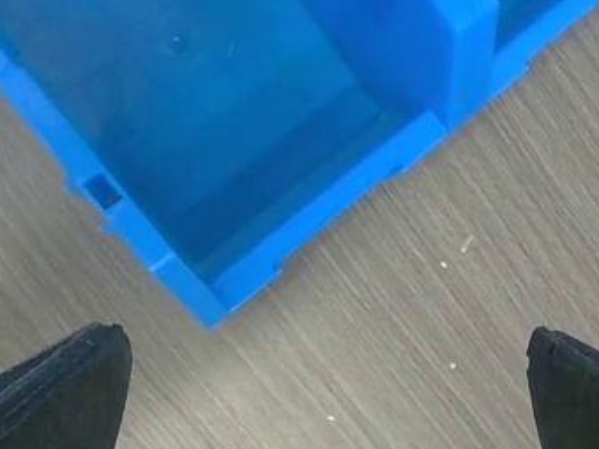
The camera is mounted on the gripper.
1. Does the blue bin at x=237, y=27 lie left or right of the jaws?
Left
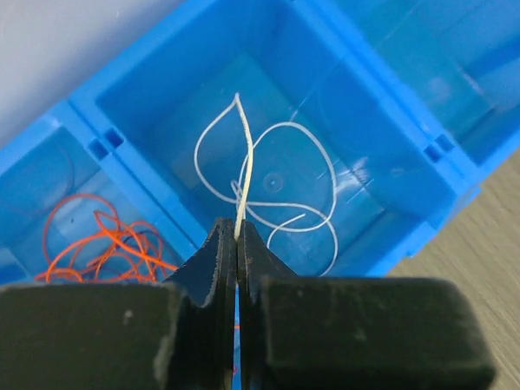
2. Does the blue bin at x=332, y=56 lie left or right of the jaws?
Right
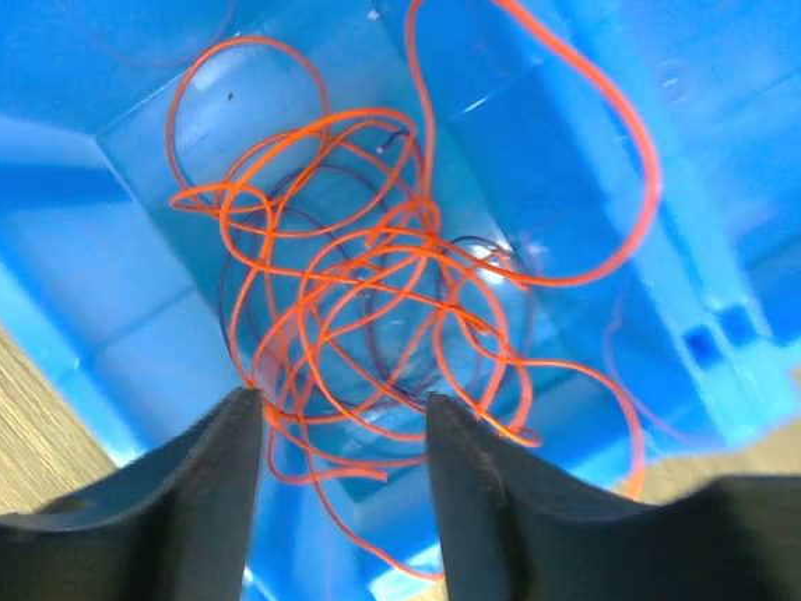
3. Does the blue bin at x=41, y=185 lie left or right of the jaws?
Left
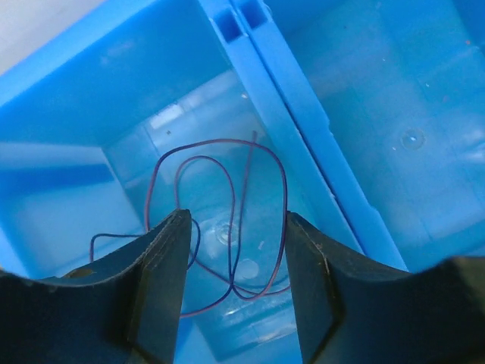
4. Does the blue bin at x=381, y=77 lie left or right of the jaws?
Right
